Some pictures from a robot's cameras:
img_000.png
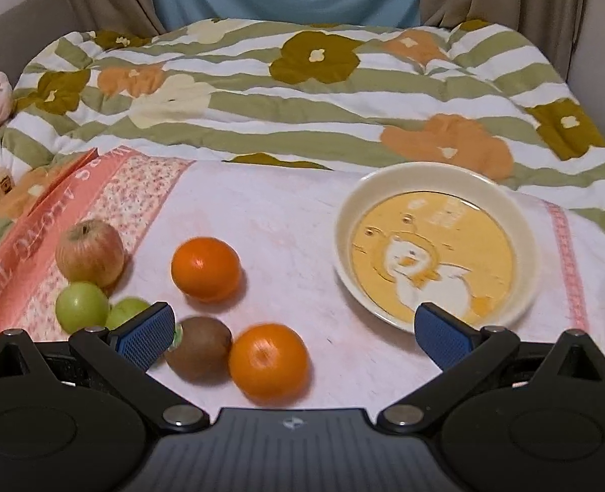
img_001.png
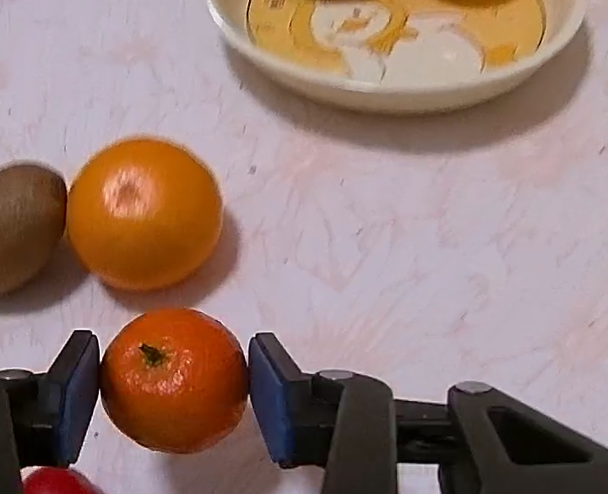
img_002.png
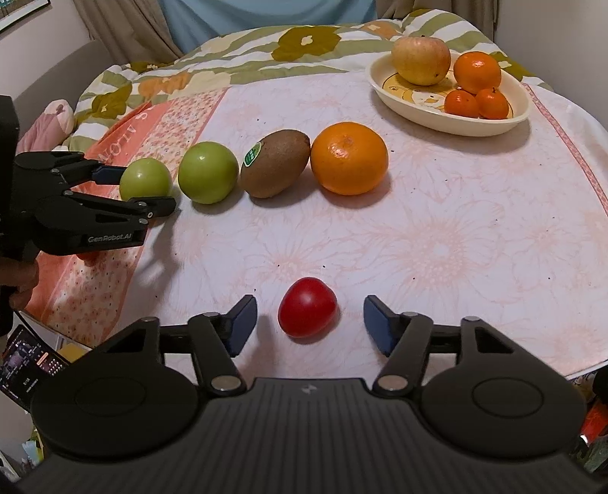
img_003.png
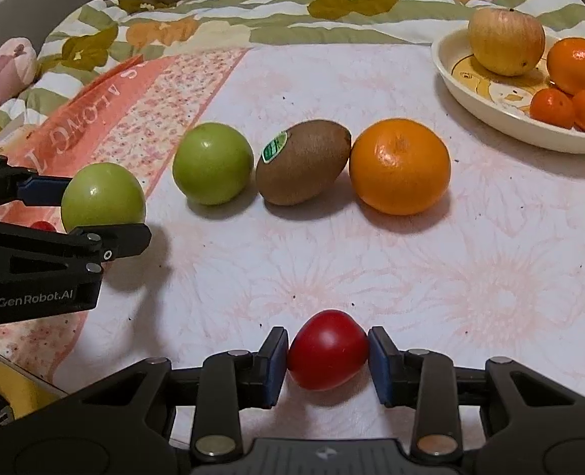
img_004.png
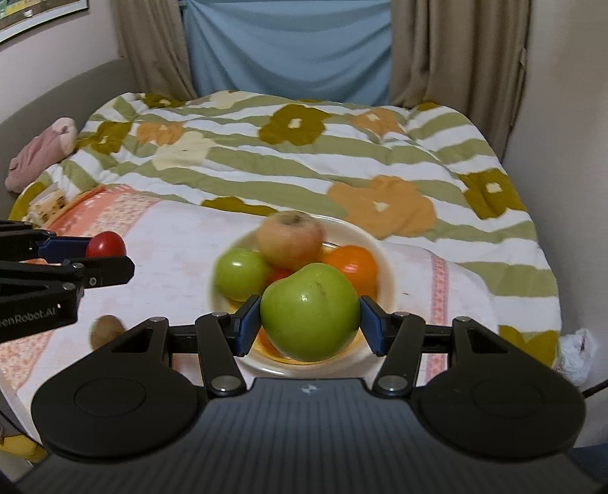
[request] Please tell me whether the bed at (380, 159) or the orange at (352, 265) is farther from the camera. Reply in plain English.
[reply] Measured from the camera, the farther of the bed at (380, 159) and the orange at (352, 265) is the bed.
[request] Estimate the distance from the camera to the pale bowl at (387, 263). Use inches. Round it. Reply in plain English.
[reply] The pale bowl at (387, 263) lies at roughly 12 inches from the camera.
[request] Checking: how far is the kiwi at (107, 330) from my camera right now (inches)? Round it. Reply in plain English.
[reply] From where the picture was taken, the kiwi at (107, 330) is about 9 inches away.
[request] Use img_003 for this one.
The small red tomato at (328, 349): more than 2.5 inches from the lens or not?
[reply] Yes.
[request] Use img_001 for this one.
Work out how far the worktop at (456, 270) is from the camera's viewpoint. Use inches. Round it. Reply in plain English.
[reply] The distance between the camera and the worktop at (456, 270) comes out to 9 inches.
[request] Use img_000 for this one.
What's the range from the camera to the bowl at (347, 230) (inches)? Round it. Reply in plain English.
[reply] In camera coordinates, the bowl at (347, 230) has a depth of 14 inches.
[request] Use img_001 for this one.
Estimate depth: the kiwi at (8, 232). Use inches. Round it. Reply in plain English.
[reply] The kiwi at (8, 232) sits 8 inches from the camera.
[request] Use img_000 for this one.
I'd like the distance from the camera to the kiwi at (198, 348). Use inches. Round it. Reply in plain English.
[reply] Seen from the camera, the kiwi at (198, 348) lies at a depth of 10 inches.
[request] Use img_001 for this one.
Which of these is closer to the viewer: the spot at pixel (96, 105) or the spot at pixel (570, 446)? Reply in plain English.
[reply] For the spot at pixel (96, 105) versus the spot at pixel (570, 446), closer to the camera is the spot at pixel (570, 446).
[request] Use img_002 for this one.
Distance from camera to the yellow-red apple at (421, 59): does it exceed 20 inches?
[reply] No.
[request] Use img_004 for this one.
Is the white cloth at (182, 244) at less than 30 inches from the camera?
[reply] Yes.
